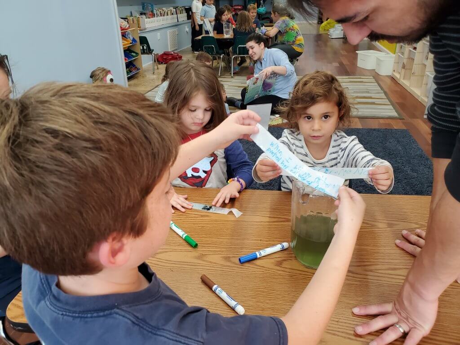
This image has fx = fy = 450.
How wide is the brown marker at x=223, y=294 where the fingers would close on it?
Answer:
Probably around 1.6 cm.
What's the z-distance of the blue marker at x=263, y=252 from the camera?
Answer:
Approximately 110.5 cm.
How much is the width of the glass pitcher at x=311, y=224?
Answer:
Maybe 10.6 cm.
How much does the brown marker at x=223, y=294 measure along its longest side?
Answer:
Probably 12.3 cm.
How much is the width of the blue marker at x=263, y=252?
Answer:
I'd estimate 1.6 cm.
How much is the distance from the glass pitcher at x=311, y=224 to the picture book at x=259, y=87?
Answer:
It's about 259.6 cm.
